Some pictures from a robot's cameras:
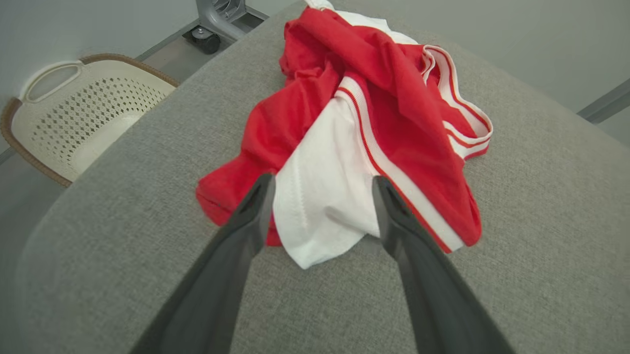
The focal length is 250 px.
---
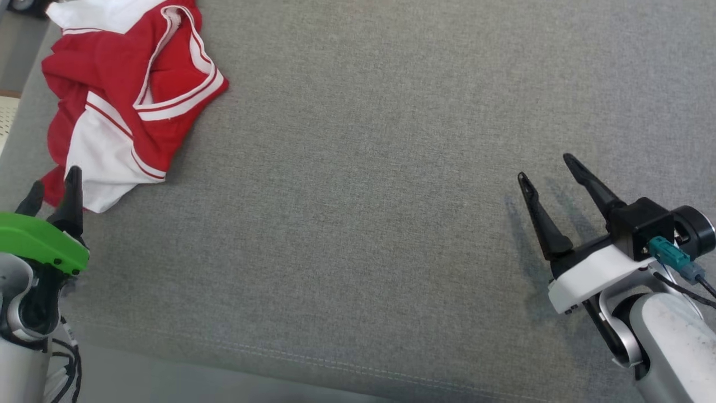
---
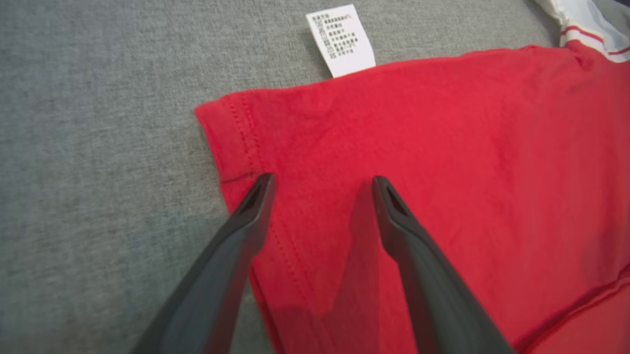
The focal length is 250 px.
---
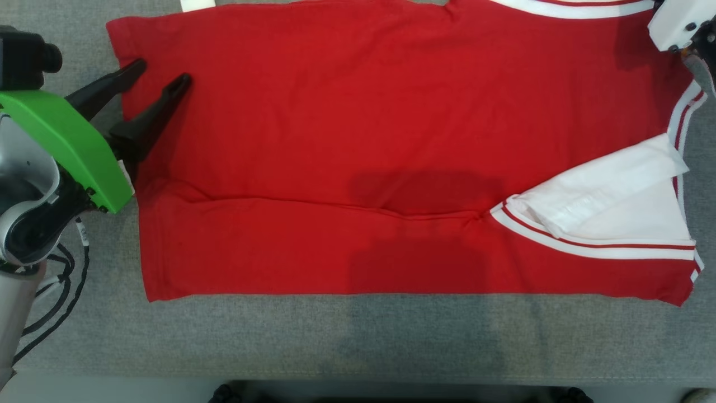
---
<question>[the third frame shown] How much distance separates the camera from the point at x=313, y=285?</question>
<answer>Maybe 0.095 m.</answer>
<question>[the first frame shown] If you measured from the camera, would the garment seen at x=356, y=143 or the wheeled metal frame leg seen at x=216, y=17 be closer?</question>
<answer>The garment, by the look of it.</answer>
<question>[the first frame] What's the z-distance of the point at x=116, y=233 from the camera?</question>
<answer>About 0.149 m from the camera.</answer>
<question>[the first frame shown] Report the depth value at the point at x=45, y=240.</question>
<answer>Approximately 0.141 m.</answer>
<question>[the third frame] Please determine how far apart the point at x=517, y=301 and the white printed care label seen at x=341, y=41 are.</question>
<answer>Looks like 0.158 m.</answer>
